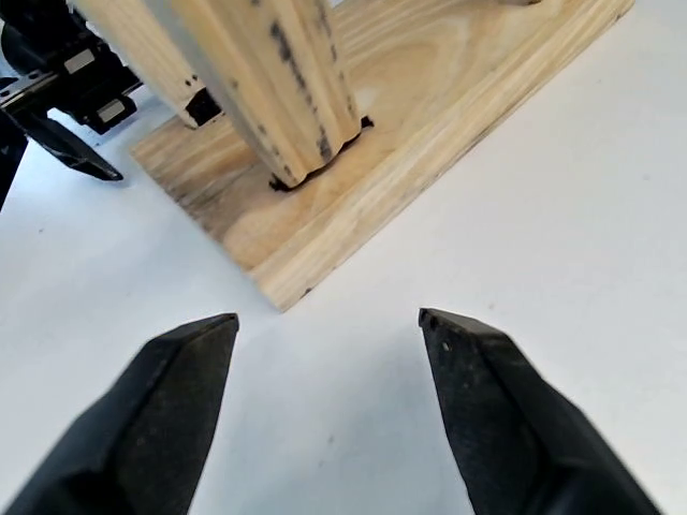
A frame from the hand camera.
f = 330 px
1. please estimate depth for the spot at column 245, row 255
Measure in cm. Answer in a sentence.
Looking through the camera, the spot at column 245, row 255 is about 13.3 cm away.
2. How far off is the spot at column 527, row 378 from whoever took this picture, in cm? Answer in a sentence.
Looking through the camera, the spot at column 527, row 378 is about 6.1 cm away.
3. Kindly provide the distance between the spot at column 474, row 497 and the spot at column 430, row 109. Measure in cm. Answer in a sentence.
A straight line from the spot at column 474, row 497 to the spot at column 430, row 109 would be 15.2 cm long.
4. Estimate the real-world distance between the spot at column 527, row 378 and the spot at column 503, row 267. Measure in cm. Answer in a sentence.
The real-world distance between the spot at column 527, row 378 and the spot at column 503, row 267 is approximately 7.2 cm.
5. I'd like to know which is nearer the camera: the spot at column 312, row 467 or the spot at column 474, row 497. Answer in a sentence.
The spot at column 312, row 467 and the spot at column 474, row 497 differ in depth, and the closer of them is the spot at column 474, row 497.
